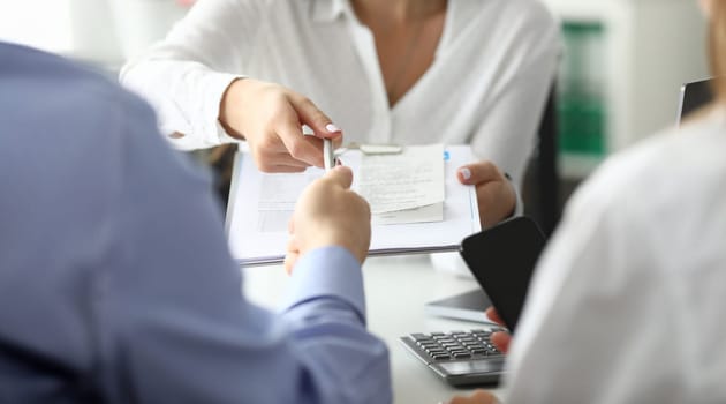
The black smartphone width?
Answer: 0.06 m.
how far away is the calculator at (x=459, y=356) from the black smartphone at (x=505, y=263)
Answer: 0.10 m.
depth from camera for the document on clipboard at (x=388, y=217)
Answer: 1.48 m.
